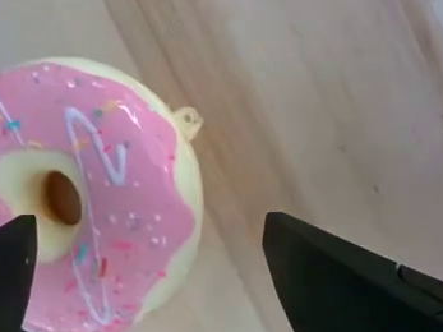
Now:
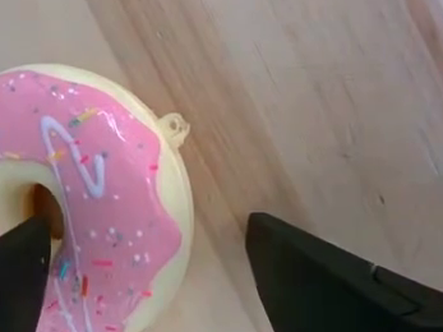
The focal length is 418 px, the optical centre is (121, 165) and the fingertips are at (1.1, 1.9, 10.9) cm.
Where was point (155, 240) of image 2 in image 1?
[171, 224]
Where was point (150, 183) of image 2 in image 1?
[167, 171]
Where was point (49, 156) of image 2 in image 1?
[72, 145]
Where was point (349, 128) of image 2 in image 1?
[346, 123]
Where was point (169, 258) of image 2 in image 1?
[183, 241]
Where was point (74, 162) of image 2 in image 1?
[97, 151]
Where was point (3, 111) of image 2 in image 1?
[27, 102]
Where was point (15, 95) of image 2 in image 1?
[40, 86]
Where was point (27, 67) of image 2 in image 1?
[49, 59]
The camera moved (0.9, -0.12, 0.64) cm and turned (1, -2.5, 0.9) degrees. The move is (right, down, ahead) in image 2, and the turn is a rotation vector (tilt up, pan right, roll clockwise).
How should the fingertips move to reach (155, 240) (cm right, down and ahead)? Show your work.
Match in image 1: (171, 224)
Lens distortion: small
With the camera's turn undone = (171, 224) rotated by (-1, 2.5, -0.9) degrees = (191, 231)
Disparity in x = 191 − 155 = 36 px
Pixels from centre = 191 − 121 = 70 px
Depth = (focal length × move right − pixels from centre × move ahead) ÷ disparity = (418 × 0.9 − 70 × 0.64) ÷ 36 = (376.2 − 44.8) ÷ 36 = 331.4 ÷ 36 = 9.2 cm
Right of the camera = (x − centre x) × depth ÷ focal length = (155 − 121) × 9.2 ÷ 418 = 0.7 cm
Down from the camera = (y − centre y) × depth ÷ focal length = (240 − 165) × 9.2 ÷ 418 = 1.7 cm
Offset = (right, down, depth) − fingertips = (0.7, 1.7, 9.2) − (1.1, 1.9, 10.9) = (-0.4, -0.2, -1.7) cm
Would closing now pinch that exact spot? yes
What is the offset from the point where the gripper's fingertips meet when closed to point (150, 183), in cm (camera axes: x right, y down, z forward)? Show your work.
Match in image 1: (167, 171)
Lens distortion: small
With the camera's turn undone = (167, 171) rotated by (-1, 2.5, -0.9) degrees = (186, 177)
Disparity in x = 186 − 150 = 36 px
Pixels from centre = 186 − 121 = 65 px
Depth = (focal length × move right − pixels from centre × move ahead) ÷ disparity = (418 × 0.9 − 65 × 0.64) ÷ 36 = (376.2 − 41.6) ÷ 36 = 334.6 ÷ 36 = 9.3 cm
Right of the camera = (x − centre x) × depth ÷ focal length = (150 − 121) × 9.3 ÷ 418 = 0.6 cm
Down from the camera = (y − centre y) × depth ÷ focal length = (183 − 165) × 9.3 ÷ 418 = 0.4 cm
Offset = (right, down, depth) − fingertips = (0.6, 0.4, 9.3) − (1.1, 1.9, 10.9) = (-0.5, -1.5, -1.6) cm
Would closing now pinch that exact spot? no
